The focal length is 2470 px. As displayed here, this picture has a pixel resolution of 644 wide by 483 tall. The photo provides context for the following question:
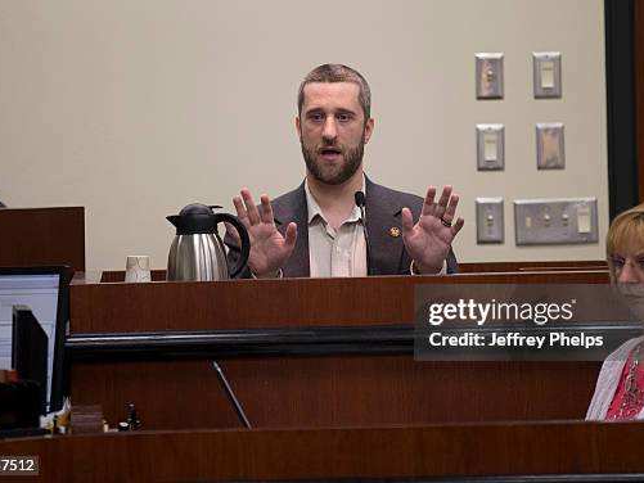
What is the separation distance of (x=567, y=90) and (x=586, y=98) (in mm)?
63

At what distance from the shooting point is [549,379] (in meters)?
3.86

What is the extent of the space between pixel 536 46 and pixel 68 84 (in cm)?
141

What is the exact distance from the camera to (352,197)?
237 inches

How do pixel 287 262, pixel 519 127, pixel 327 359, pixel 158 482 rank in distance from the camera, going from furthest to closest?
pixel 519 127, pixel 287 262, pixel 327 359, pixel 158 482

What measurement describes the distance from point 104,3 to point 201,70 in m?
0.35

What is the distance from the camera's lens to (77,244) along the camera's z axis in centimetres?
518

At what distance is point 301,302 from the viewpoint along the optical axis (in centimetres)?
383

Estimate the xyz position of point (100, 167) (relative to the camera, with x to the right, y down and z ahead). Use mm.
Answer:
(-661, -221, 7400)

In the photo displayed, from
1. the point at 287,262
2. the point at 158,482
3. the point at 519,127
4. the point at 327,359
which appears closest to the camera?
the point at 158,482

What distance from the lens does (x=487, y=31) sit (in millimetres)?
7457

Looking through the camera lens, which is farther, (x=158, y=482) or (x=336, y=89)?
(x=336, y=89)

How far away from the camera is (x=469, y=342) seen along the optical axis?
12.2 ft

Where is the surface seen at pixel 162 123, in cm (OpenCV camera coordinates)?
(-48, -35, 743)

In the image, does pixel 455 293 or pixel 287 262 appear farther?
pixel 287 262

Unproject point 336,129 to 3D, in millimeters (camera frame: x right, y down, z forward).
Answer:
(35, -275, 6051)

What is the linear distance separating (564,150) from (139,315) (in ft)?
12.2

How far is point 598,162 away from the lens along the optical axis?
7.45 metres

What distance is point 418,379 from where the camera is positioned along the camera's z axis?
3847 mm

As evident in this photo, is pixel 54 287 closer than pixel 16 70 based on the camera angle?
Yes

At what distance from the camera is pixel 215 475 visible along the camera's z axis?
9.06 feet

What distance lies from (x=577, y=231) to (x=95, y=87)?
1.51 metres

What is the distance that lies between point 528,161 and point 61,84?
4.67ft
